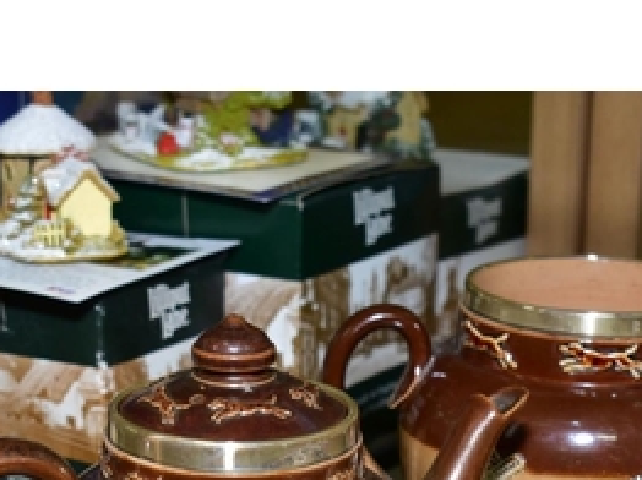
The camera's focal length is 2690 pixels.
For this image, determine the depth of the miniature house model at [47, 192].
100.7 cm
depth of the green display box at [18, 348]
100.4 cm
Let me know the depth of the teapot lid at [234, 410].
82.3 cm
Let me know the depth of point [474, 204].
117.8 cm
From the camera, how far is point [532, 395]?
93.2 cm
Estimate how far from the lens point [535, 437] is.
92.3 cm
Measure the teapot lid at [234, 410] to point [535, 437], straight line.
13.9 cm
